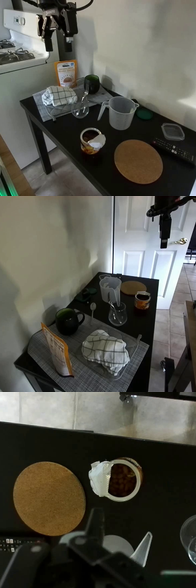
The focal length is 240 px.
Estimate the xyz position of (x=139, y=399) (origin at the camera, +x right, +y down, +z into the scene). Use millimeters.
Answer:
(201, -437, 1168)

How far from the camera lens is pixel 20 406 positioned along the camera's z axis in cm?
135.3

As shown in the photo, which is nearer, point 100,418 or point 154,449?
point 154,449

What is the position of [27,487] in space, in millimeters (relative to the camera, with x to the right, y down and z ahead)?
(-167, -6, 606)

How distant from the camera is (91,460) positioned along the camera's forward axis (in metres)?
0.554

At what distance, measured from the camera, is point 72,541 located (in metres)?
0.116

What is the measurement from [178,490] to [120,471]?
0.444 feet

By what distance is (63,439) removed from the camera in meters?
0.560

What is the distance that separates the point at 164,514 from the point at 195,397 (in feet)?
2.255

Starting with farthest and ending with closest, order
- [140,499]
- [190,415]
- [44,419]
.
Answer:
1. [44,419]
2. [190,415]
3. [140,499]

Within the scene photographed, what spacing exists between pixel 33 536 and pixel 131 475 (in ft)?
0.989

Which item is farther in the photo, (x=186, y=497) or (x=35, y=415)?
(x=35, y=415)

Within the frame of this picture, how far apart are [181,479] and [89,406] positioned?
2.838 ft

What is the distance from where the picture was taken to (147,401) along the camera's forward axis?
116.1 centimetres

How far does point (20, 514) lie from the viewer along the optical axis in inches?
24.78

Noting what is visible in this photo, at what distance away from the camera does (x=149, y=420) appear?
117.9cm

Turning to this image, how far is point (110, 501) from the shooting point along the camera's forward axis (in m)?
0.566

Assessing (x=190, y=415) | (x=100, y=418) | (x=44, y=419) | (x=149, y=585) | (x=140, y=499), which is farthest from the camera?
(x=44, y=419)

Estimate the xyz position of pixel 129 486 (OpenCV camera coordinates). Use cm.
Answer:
(6.6, -0.8, 50.6)

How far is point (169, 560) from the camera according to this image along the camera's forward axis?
0.562 m

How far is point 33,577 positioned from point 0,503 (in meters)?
0.592

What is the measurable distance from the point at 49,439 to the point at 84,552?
493mm

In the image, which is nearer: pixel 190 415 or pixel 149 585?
pixel 149 585
